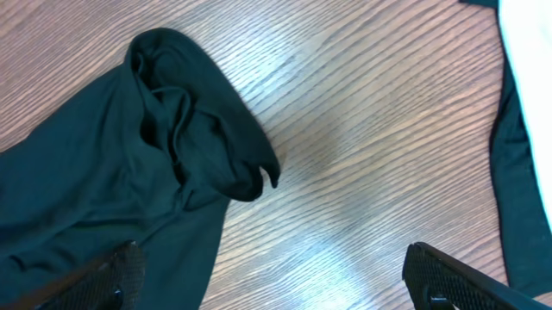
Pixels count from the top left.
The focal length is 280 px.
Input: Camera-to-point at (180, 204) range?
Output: The point at (180, 204) sits about 290 mm away.
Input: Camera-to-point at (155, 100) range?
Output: The point at (155, 100) sits about 266 mm away.
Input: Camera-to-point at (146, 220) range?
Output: The point at (146, 220) sits about 313 mm away.
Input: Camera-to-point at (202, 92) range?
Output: The point at (202, 92) sits about 290 mm away.
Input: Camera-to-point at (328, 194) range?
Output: The point at (328, 194) sits about 310 mm away.
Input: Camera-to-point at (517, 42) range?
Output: The point at (517, 42) sits about 272 mm away.
